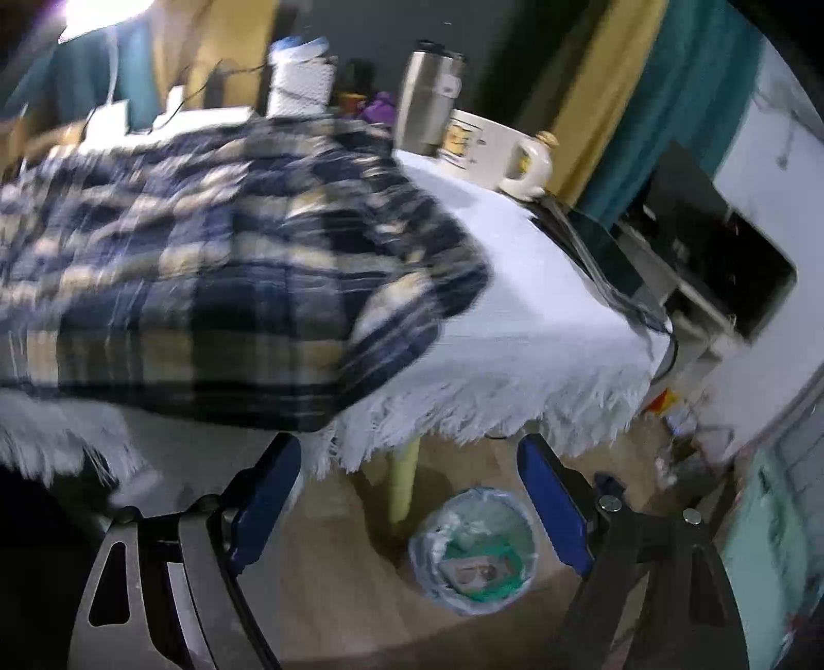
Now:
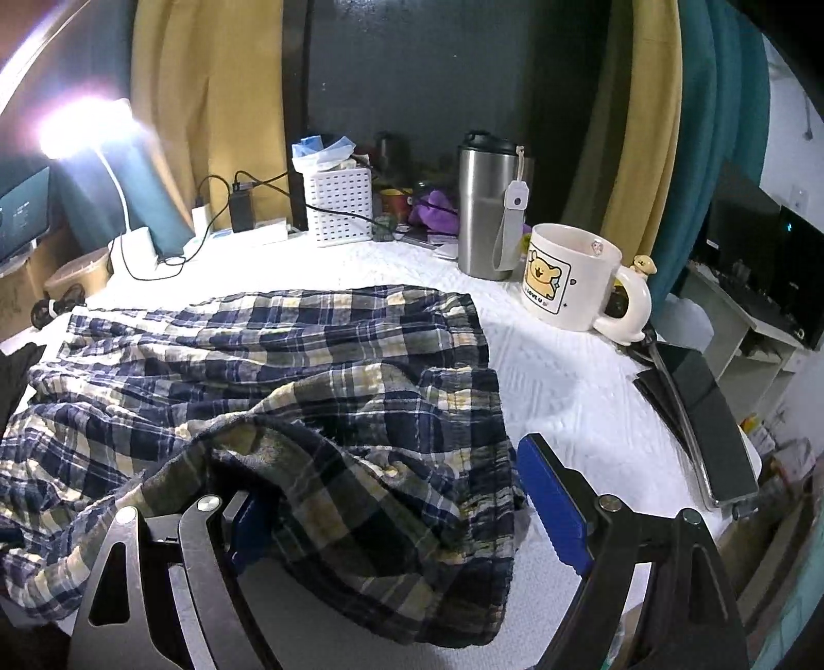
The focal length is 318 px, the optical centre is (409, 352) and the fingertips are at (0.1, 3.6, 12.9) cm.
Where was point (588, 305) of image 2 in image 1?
[495, 166]
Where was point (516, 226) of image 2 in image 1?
[443, 108]
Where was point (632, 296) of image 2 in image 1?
[534, 159]
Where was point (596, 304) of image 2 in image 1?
[502, 166]
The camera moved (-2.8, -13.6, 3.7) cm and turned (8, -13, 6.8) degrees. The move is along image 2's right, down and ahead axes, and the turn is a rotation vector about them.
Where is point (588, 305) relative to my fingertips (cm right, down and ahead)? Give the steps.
Same point in image 1: (495, 166)
Lens distortion: too large to triangulate
Estimated depth ~ 26.3 cm
Right of the camera ~ 16.9 cm
Down from the camera ~ -4.4 cm
Offset = (right, down, depth) - fingertips = (16.9, -4.4, 26.3) - (0.1, 3.6, 12.9) = (16.8, -8.0, 13.4) cm
Between the fingers? no
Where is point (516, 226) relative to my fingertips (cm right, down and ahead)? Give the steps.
Same point in image 1: (443, 108)
Lens distortion: too large to triangulate
Estimated depth ~ 29.7 cm
Right of the camera ~ 11.0 cm
Down from the camera ~ -13.0 cm
Offset = (right, down, depth) - fingertips = (11.0, -13.0, 29.7) - (0.1, 3.6, 12.9) = (10.9, -16.6, 16.8) cm
Between the fingers? no
